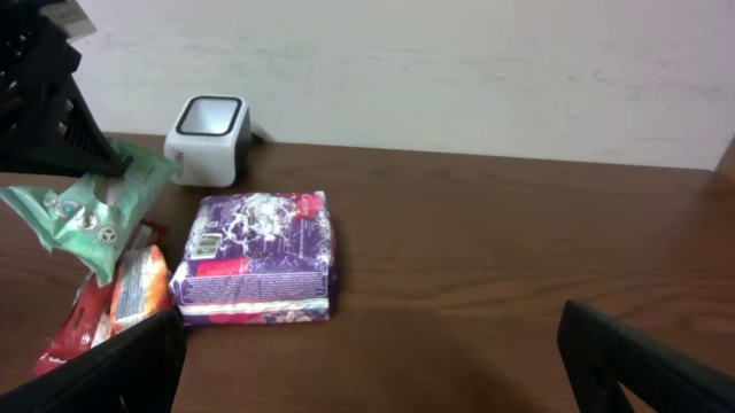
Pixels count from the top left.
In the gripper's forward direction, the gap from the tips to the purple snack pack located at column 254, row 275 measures 15.1 centimeters.
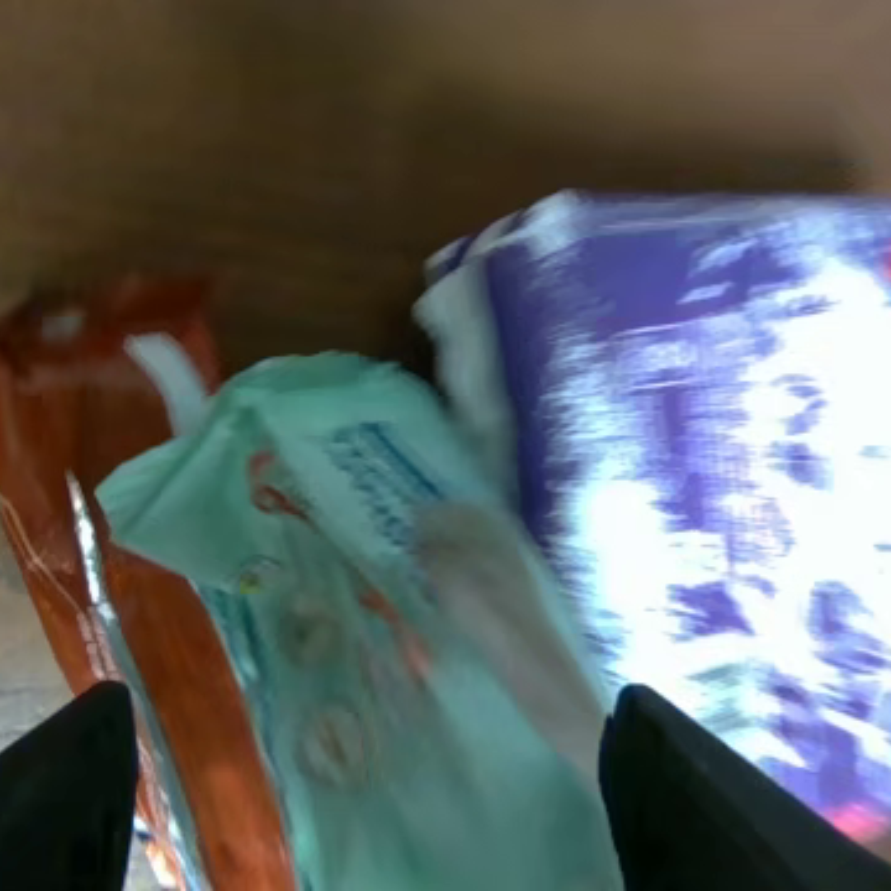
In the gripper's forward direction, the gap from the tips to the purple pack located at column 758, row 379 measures 5.3 centimeters.
